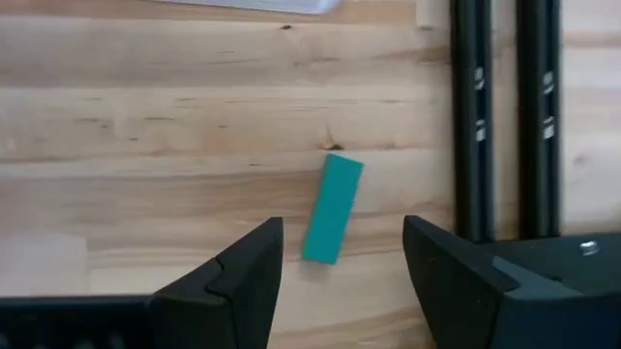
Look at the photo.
how far is it the point at [207, 74] to the bar near [332, 209]
In inches, please. 5.0 inches
Work out how far the point at [6, 186] is from the point at [537, 242]. In inches, please. 14.4 inches
Assess if the point at [602, 219] is at a larger distance from the camera than the point at [66, 115]. Yes
What depth does the camera see the bar near [332, 209] at, in inches? 8.5 inches
Determine whether the point at [598, 37] is located at a distance greater than 8 inches from the camera. Yes
Can you tell how far the point at [82, 123] is from the camera, in inches? 8.3 inches
i need the depth for the point at [207, 74]
In inches, please. 8.7 inches
